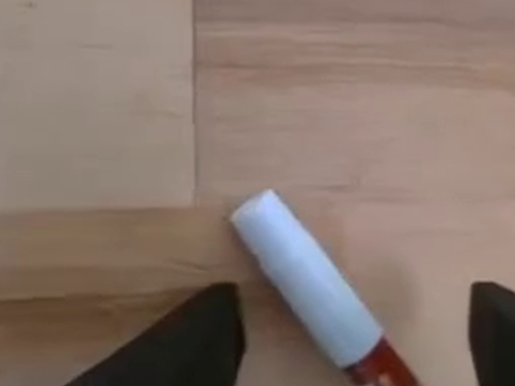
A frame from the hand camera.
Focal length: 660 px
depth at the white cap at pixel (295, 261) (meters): 0.091
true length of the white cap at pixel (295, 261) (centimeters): 2.6
